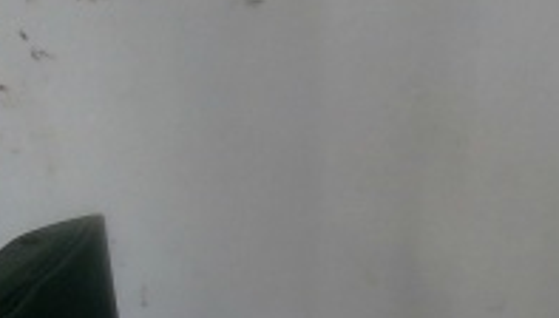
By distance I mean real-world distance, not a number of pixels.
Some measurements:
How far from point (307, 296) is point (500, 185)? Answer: 9.6 cm
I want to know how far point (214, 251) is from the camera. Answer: 27.7 cm
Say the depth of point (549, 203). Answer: 24.3 cm
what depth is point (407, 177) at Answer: 25.4 cm
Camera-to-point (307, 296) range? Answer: 27.0 cm
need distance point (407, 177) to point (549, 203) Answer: 5.9 cm
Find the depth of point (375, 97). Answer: 25.3 cm
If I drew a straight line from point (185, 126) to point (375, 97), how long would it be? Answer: 8.2 cm
